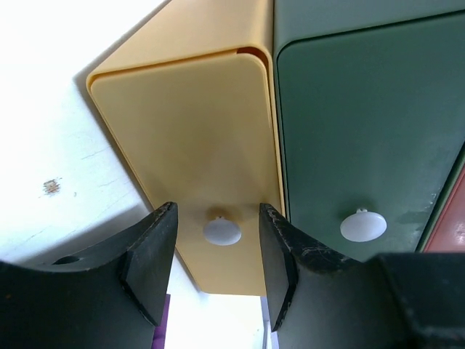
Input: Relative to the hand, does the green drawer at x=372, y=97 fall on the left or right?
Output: From what I can see, right.
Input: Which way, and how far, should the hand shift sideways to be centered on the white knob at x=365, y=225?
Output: 74 mm right, approximately.
